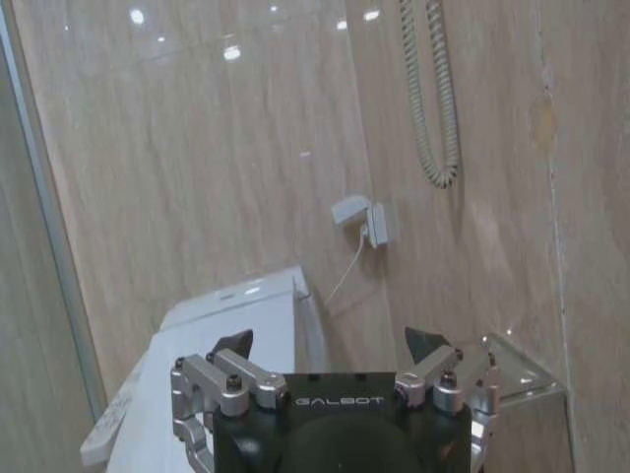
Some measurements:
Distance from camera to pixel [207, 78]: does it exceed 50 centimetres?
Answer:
Yep.
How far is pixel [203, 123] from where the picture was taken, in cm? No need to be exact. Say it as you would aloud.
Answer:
One hundred two centimetres.
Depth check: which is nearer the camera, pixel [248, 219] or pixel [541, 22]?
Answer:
Pixel [541, 22].
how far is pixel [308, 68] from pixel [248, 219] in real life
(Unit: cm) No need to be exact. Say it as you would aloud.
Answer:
Forty centimetres.
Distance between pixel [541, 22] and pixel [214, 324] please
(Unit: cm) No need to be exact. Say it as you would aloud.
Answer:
Sixty-seven centimetres.
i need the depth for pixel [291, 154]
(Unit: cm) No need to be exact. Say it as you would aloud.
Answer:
One hundred one centimetres.
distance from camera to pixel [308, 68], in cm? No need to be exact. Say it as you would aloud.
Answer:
One hundred centimetres.
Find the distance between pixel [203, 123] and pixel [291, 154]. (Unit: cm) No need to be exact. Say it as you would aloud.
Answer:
Twenty-nine centimetres.
